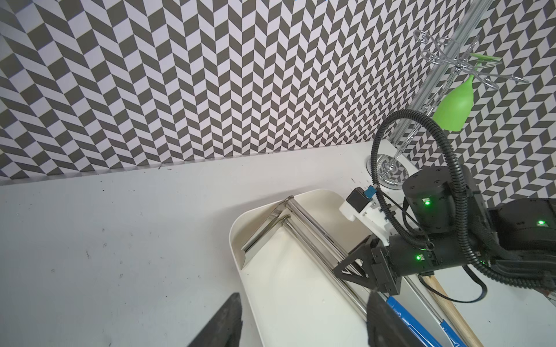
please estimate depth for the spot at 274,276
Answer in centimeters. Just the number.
37.8
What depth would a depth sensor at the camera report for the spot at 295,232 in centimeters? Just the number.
43.4
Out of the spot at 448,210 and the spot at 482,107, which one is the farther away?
spot at 482,107
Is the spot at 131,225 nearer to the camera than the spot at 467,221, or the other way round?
spot at 467,221
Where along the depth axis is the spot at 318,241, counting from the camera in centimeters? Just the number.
39.3
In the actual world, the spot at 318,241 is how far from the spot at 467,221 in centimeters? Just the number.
23.7
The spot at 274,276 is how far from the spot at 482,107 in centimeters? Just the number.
78.9
